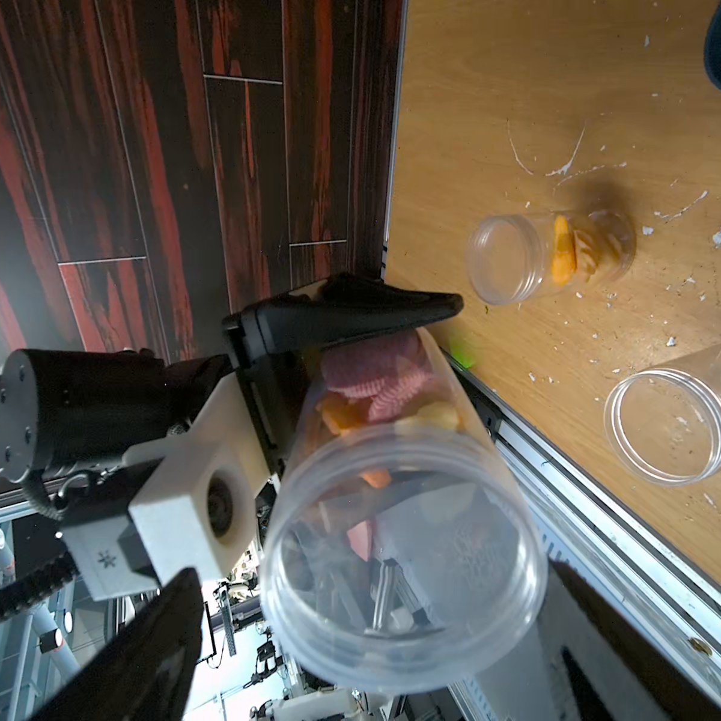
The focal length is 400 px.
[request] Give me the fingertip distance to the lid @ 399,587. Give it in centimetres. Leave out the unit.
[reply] 0.8
